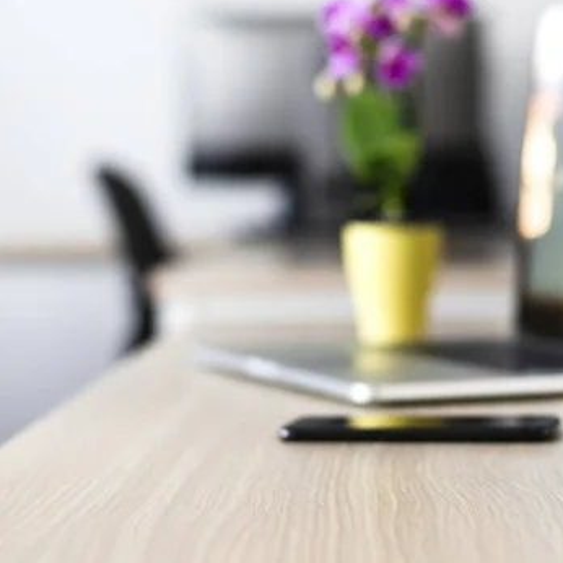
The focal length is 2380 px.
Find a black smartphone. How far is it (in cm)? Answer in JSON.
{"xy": [422, 428], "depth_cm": 122.3}
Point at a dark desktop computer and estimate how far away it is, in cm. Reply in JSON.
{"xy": [303, 127], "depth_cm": 350.8}
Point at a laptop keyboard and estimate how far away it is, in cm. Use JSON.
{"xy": [544, 355], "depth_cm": 148.7}
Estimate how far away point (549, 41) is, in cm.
161.6
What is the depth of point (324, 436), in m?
1.224
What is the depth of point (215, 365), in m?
1.558
